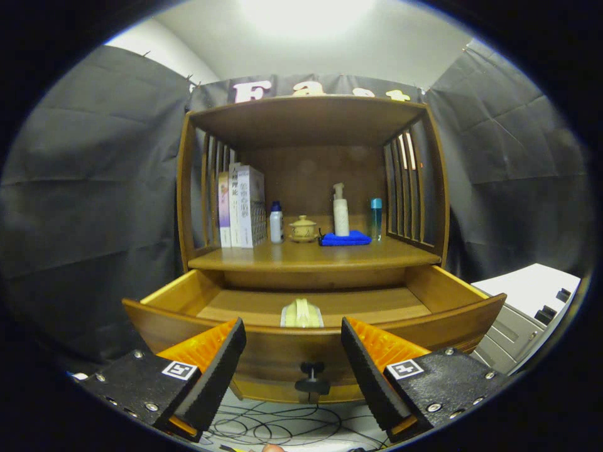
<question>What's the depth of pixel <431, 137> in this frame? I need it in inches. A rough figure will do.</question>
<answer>About 14 inches</answer>
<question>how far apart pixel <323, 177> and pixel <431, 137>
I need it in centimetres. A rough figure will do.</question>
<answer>About 41 centimetres</answer>
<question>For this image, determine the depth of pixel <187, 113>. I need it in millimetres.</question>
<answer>About 354 millimetres</answer>
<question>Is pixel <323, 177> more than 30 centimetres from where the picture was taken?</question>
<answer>Yes</answer>
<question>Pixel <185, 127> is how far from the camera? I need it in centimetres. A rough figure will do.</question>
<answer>About 35 centimetres</answer>
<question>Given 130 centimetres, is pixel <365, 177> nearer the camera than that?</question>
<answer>Yes</answer>
